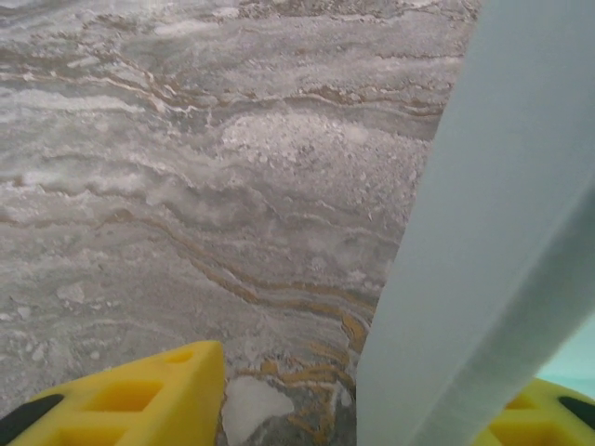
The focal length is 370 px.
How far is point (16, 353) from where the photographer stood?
11.8 cm

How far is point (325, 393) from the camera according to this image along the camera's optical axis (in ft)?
0.38

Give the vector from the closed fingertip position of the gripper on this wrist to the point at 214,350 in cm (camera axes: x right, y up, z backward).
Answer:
(-2.2, 0.5, 0.8)

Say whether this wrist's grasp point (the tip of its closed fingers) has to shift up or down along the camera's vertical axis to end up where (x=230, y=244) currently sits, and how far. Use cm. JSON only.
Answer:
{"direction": "up", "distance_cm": 2.7}

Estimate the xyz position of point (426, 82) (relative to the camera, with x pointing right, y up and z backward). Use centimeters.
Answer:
(7.0, 7.9, -20.4)

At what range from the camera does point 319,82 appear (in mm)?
200

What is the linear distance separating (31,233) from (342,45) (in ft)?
0.62

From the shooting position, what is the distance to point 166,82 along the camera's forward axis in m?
0.20

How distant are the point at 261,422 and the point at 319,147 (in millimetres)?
117

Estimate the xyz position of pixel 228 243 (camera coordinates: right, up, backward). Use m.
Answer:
(-0.029, -0.008, -0.143)

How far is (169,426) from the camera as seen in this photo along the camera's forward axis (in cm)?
6.0

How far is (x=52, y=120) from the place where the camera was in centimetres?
17.7

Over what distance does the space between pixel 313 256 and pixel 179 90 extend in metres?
0.12

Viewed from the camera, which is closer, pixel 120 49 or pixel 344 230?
pixel 344 230

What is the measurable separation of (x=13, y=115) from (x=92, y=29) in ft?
0.27

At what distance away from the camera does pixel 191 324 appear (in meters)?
0.12

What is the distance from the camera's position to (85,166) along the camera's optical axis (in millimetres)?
162

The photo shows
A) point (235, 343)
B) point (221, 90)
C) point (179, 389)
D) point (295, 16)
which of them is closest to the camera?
point (179, 389)

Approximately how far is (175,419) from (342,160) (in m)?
0.13

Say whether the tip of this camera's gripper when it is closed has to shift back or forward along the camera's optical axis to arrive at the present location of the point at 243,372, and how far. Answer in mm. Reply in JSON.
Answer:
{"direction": "forward", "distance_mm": 24}

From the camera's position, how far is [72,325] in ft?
0.41

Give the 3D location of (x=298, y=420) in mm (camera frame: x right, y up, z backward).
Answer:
(-1, -60, -110)

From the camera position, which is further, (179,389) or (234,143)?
(234,143)

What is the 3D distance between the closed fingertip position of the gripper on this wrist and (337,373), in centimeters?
3.0

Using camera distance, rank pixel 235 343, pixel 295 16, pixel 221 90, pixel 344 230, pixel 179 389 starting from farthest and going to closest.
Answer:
pixel 295 16 → pixel 221 90 → pixel 344 230 → pixel 235 343 → pixel 179 389

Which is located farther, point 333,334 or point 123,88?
point 123,88
